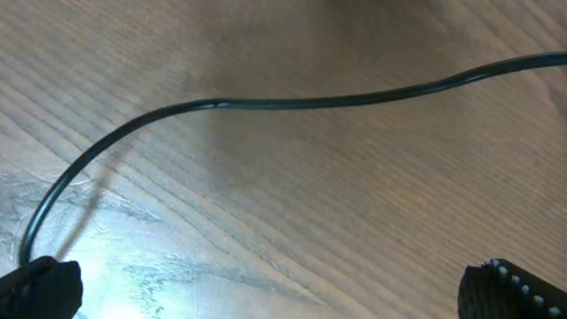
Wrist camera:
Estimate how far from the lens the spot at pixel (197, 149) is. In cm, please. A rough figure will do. Estimated at 24 centimeters.
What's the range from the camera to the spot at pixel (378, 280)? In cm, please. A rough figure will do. About 26 centimeters from the camera.
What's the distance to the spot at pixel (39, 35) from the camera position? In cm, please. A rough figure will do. It's roughly 22 centimeters from the lens.
